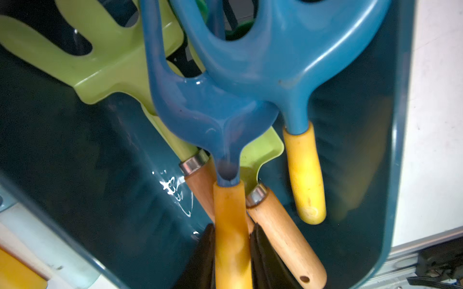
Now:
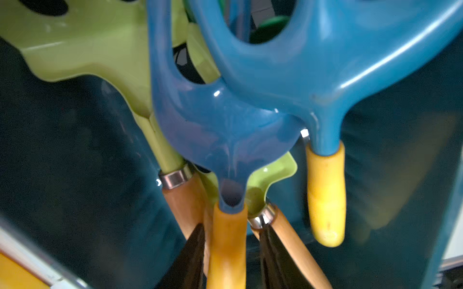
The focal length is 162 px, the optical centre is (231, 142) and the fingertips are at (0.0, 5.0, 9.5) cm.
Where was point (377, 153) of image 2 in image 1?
[344, 136]
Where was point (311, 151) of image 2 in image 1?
[286, 131]
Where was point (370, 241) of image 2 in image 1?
[348, 221]
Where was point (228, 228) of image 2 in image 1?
[226, 199]
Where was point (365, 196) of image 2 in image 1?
[341, 177]
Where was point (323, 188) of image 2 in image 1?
[299, 164]
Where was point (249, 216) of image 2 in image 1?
[246, 194]
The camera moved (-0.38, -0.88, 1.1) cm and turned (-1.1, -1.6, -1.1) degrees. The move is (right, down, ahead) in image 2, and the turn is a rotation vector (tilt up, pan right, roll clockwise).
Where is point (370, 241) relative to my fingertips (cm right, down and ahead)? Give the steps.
In image 1: (348, 221)
Lens distortion: small
Without the rotation = (348, 221) rotated by (1.1, 1.6, 1.1) degrees = (352, 221)
Disparity in y = 221 - 241 = -20 px
Pixels from centre = 221 - 142 = 79 px
Depth = (focal length * move down - pixels from centre * move ahead) / disparity = (162 * (-0.88) - 79 * 1.1) / (-20) = (-142.56 - 86.9) / (-20) = -229.46 / (-20) = 11.5 cm
Right of the camera ≈ 9.9 cm
Down from the camera ≈ 6.6 cm
From the fingertips = (right, down, depth) - fingertips = (9.9, 6.6, 11.5) - (0.0, 5.0, 9.5) = (9.9, 1.6, 2.0) cm
If I closed now, would that point be between the fingertips? no
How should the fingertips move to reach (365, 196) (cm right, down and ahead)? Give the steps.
In image 1: (341, 177)
Lens distortion: small
Without the rotation = (341, 177) rotated by (1.1, 1.6, 1.1) degrees = (347, 177)
Disparity in y = 177 - 196 = -19 px
Pixels from centre = 177 - 142 = 35 px
Depth = (focal length * move down - pixels from centre * move ahead) / disparity = (162 * (-0.88) - 35 * 1.1) / (-19) = (-142.56 - 38.5) / (-19) = -181.06 / (-19) = 9.5 cm
Right of the camera ≈ 7.8 cm
Down from the camera ≈ 3.0 cm
From the fingertips = (right, down, depth) - fingertips = (7.8, 3.0, 9.5) - (0.0, 5.0, 9.5) = (7.8, -2.0, 0.0) cm
If I closed now, would that point be between the fingertips? no
